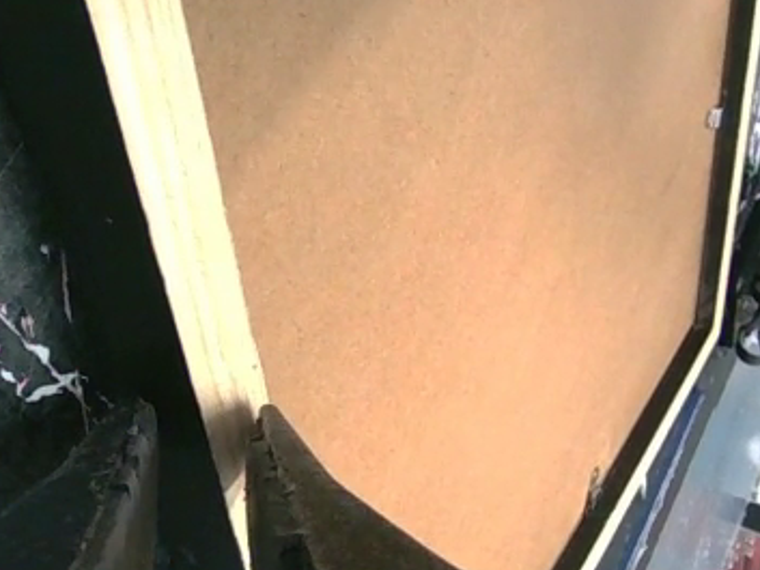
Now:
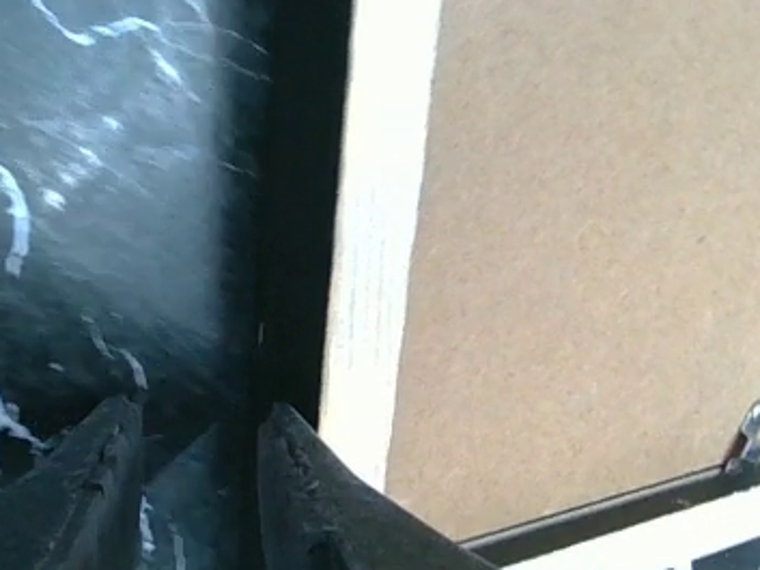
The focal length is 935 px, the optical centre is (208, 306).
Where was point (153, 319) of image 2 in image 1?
moved
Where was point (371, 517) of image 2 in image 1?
on the gripper
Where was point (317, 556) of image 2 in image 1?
on the gripper
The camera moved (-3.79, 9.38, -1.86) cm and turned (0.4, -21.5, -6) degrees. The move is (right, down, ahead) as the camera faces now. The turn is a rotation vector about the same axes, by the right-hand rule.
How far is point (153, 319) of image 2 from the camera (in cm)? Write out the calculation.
In image 1: it moved, so can't triangulate
Depth ≈ 14.7 cm
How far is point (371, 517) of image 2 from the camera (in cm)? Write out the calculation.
In image 1: it moves with the camera, so can't triangulate
Depth ≈ 9.4 cm
